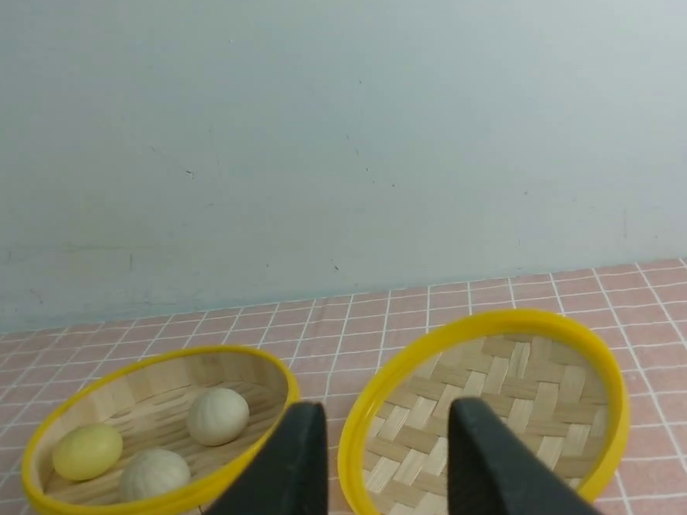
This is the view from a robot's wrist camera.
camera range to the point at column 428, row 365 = 61.0 cm
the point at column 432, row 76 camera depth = 77.2 cm
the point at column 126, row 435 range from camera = 64.2 cm
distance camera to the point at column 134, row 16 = 77.9 cm
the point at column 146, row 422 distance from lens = 65.5 cm
